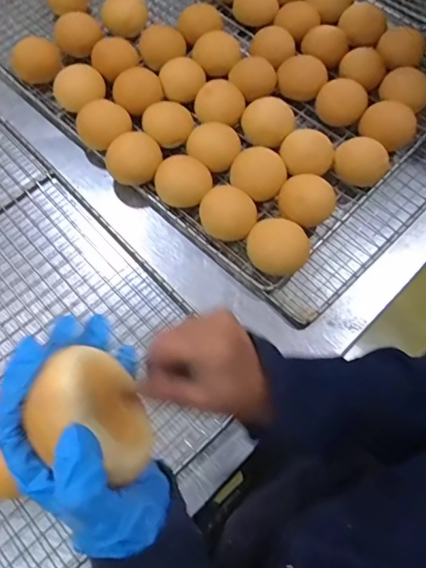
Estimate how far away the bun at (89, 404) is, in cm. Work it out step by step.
Edge pixels: (109, 352), (110, 483)
Physical size ≈ 6.9 cm
Apparent size = √((110 - 109)² + (483 - 352)²) = 131 px
Focal length ≈ 470 px
Depth = focal length × physical size / apparent size = 470 × 6.9 / 131 = 24.8 cm
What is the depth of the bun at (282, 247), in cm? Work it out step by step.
Edge pixels: (245, 247), (310, 247)
Physical size ≈ 8.8 cm
Apparent size = 310 - 245 = 65 px
Depth = focal length × physical size / apparent size = 470 × 8.8 / 65 = 63.6 cm
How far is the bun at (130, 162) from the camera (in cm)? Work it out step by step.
Edge pixels: (104, 158), (162, 158)
Physical size ≈ 8.5 cm
Apparent size = 162 - 104 = 58 px
Depth = focal length × physical size / apparent size = 470 × 8.5 / 58 = 68.9 cm
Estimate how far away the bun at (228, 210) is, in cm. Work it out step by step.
Edge pixels: (198, 213), (257, 213)
Physical size ≈ 8.1 cm
Apparent size = 257 - 198 = 59 px
Depth = focal length × physical size / apparent size = 470 × 8.1 / 59 = 64.5 cm
